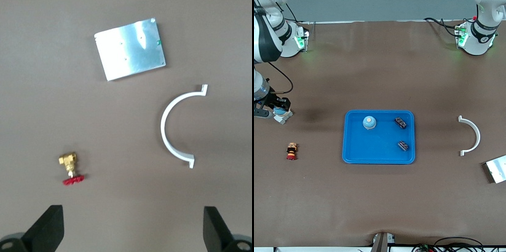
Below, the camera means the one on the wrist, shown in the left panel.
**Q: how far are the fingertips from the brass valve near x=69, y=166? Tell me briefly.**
Approximately 446 mm.

